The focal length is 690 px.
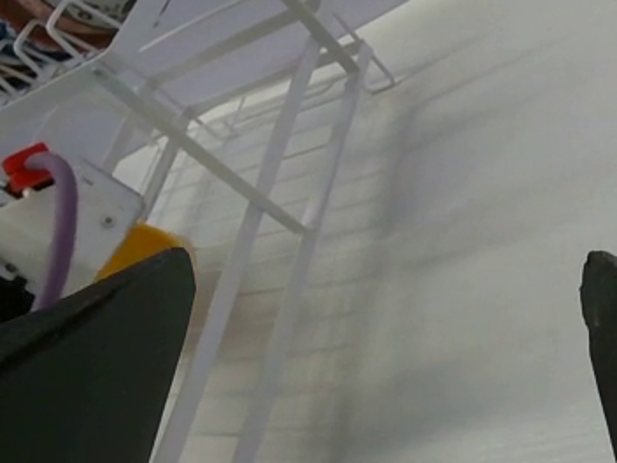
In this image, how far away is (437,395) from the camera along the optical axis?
0.426 m

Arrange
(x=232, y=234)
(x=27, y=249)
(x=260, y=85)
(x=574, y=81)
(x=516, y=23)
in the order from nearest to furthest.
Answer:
1. (x=27, y=249)
2. (x=574, y=81)
3. (x=516, y=23)
4. (x=232, y=234)
5. (x=260, y=85)

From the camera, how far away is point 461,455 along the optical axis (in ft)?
1.292

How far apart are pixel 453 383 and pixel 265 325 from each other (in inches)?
7.81

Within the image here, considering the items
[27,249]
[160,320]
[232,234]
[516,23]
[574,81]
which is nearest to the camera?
[160,320]

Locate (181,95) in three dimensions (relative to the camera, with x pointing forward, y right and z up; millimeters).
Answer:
(858, -152, 166)

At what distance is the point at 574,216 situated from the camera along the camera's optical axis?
421mm

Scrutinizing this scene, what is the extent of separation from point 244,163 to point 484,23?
0.291m

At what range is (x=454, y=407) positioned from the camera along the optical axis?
0.412m

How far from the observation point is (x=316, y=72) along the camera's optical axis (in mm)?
740

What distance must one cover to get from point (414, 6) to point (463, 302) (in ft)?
1.182

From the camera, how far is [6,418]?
9.1cm

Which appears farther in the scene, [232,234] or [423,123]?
[232,234]

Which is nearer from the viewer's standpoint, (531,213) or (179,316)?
(179,316)

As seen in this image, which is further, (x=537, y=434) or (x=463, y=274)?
(x=463, y=274)

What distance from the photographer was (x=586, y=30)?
497 mm

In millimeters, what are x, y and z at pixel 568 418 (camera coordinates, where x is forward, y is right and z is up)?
(360, 139, -100)

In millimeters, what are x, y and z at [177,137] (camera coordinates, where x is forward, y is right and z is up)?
(428, -77, 57)

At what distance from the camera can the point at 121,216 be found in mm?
351

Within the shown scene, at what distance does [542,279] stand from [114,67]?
0.912 feet

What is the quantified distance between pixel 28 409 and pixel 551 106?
1.495 ft

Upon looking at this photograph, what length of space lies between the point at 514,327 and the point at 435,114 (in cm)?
22.2

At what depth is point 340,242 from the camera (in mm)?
566
